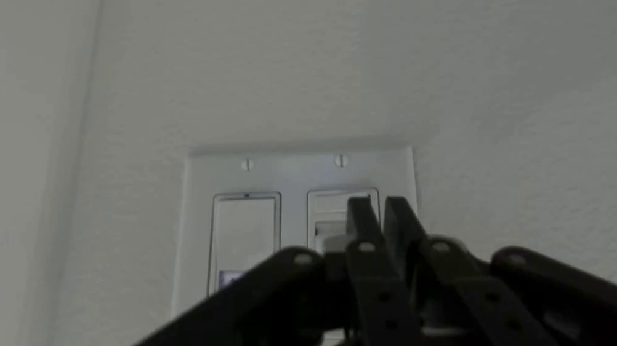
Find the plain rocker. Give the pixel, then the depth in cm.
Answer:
(245, 228), 21.2 cm

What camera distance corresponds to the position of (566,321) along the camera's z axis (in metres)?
0.11

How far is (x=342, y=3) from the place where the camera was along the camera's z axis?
257 millimetres

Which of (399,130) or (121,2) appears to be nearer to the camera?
(399,130)

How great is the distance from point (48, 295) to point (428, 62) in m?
0.22

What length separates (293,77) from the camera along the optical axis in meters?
0.24

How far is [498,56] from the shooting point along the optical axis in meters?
0.24

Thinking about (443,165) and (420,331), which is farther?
(443,165)

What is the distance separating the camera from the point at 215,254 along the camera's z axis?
0.690 ft

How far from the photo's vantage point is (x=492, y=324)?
0.09 m

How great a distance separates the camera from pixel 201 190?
0.732 ft

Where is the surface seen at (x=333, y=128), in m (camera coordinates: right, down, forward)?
(0.013, -0.023, 0.232)

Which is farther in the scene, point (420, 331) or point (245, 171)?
point (245, 171)

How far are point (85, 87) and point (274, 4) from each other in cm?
11.8

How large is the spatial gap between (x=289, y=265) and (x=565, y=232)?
151 mm

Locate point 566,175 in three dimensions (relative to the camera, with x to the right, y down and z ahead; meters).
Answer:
(0.120, 0.001, 0.215)

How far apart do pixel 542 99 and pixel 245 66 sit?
6.03 inches

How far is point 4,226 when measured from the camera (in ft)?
0.73
